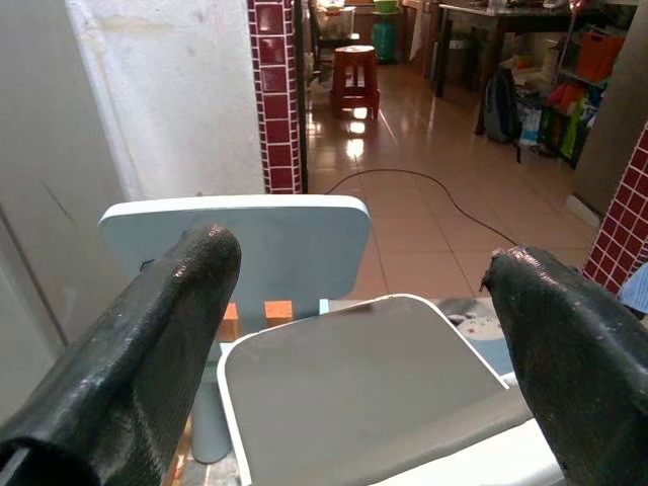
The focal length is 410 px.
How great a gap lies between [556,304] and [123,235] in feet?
1.897

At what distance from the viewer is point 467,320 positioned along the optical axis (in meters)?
1.268

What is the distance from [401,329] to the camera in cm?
66.1

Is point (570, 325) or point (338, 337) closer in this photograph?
point (570, 325)

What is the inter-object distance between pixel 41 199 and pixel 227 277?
65.5cm

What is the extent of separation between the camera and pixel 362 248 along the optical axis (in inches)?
23.74

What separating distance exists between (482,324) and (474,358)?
68.3cm

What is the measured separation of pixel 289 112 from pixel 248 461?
0.621 metres

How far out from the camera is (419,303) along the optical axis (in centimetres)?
71.3

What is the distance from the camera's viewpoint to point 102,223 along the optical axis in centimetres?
54.3

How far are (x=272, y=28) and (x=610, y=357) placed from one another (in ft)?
2.637

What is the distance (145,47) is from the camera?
78.1cm

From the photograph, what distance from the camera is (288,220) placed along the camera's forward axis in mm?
563

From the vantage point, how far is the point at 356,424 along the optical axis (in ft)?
1.723

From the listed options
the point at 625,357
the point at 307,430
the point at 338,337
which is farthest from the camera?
the point at 338,337

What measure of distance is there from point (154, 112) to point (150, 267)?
876 millimetres

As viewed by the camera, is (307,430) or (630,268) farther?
(630,268)

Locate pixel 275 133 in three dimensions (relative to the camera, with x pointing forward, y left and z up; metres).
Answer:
(0.847, 0.097, 0.220)

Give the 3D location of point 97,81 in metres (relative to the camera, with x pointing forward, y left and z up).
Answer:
(0.812, 0.448, 0.315)

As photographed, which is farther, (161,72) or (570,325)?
(161,72)

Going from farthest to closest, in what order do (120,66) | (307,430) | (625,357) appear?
1. (120,66)
2. (307,430)
3. (625,357)

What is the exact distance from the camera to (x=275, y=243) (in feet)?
1.926

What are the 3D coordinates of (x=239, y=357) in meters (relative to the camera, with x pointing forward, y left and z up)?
(0.618, 0.125, -0.178)
